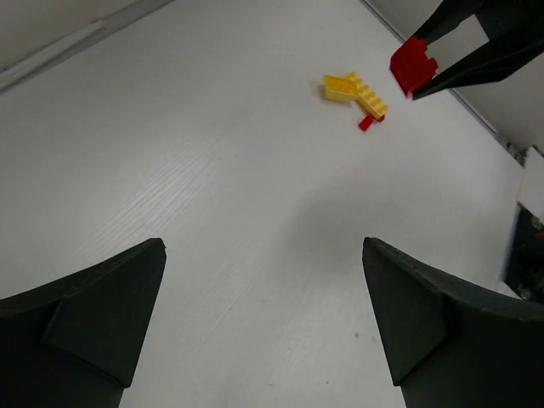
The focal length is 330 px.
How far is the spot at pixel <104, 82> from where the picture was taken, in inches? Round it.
That's 16 in.
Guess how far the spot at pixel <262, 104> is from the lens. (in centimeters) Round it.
It's 48 cm away.
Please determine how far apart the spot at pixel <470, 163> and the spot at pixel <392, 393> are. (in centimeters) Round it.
Estimated: 46 cm.
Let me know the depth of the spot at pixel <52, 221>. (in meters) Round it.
Around 0.33 m.
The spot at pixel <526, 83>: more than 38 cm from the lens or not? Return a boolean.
True
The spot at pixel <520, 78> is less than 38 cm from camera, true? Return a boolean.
False
